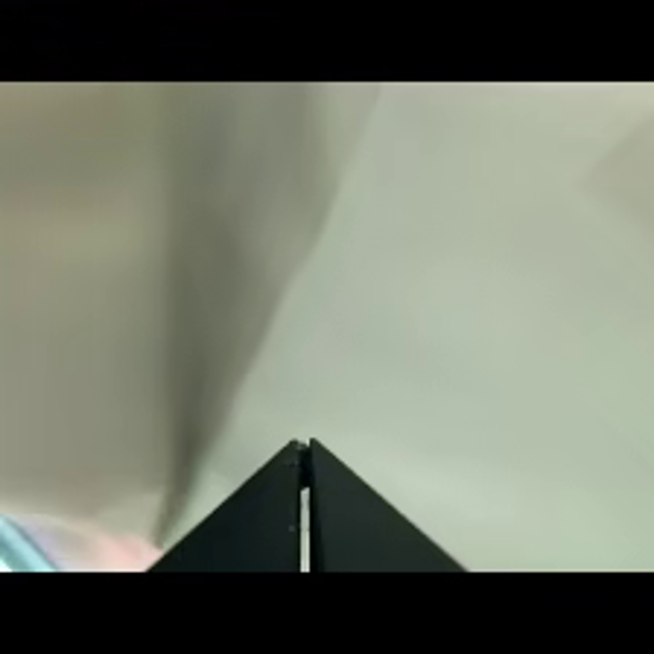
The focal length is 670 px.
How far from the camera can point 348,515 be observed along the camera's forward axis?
0.122 meters

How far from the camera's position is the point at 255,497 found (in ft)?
0.427

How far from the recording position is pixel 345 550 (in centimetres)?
11.0

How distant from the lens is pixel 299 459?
15.2cm

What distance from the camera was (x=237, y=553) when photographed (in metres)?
0.107

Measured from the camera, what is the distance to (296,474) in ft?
0.466

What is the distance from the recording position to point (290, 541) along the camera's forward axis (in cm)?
11.7

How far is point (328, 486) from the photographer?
5.37 inches
